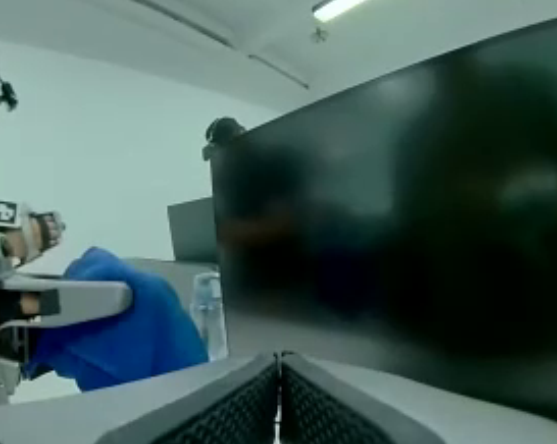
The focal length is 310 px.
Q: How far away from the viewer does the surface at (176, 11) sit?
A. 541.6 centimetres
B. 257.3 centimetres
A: B.
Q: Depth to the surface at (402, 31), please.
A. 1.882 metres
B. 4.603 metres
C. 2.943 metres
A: C.
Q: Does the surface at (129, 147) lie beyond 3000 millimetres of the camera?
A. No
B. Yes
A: A.
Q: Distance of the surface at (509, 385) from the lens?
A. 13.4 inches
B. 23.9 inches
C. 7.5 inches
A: C.
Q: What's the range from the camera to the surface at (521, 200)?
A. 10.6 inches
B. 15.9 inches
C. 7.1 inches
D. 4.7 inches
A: C.
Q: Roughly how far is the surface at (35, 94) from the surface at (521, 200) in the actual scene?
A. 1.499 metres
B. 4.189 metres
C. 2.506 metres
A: C.
